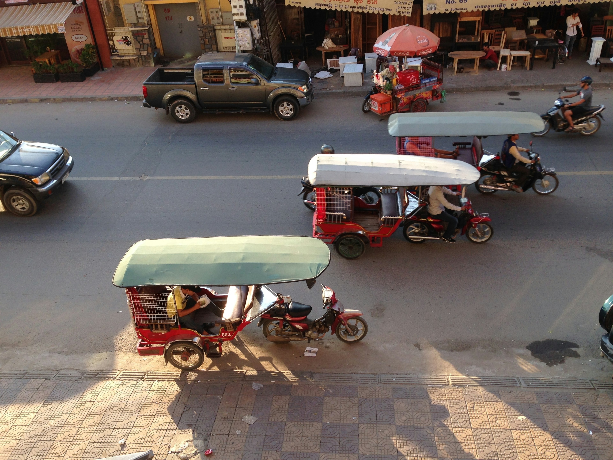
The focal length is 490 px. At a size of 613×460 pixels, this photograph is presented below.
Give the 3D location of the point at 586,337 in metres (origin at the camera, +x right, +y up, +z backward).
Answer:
(4.09, -1.57, -7.21)

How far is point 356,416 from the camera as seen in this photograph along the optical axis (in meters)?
6.34

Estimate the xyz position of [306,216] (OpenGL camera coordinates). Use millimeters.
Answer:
(-2, 290, -10219)

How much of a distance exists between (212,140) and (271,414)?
8.90m

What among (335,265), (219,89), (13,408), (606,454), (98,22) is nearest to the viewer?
(606,454)

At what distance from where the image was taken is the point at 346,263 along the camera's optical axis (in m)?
8.92

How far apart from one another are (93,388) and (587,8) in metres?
19.5

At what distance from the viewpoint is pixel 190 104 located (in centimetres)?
1435

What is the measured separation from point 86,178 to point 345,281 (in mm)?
7410

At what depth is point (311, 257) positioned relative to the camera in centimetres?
637

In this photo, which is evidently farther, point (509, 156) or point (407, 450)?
point (509, 156)

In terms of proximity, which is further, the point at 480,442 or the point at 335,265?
the point at 335,265

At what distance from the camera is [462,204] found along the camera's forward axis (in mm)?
8766

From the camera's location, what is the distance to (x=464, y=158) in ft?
34.7

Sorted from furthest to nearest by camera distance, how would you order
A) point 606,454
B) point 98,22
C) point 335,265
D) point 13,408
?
point 98,22 → point 335,265 → point 13,408 → point 606,454

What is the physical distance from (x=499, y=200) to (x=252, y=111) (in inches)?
299

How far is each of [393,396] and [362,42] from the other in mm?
15308

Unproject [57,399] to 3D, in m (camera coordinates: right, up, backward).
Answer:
(-3.49, -2.37, -6.89)

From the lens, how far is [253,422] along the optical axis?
6.37 metres

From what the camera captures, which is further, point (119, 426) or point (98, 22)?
point (98, 22)

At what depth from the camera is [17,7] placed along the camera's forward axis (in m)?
17.9

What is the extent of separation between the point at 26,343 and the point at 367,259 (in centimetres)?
583

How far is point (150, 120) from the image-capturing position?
49.3 feet
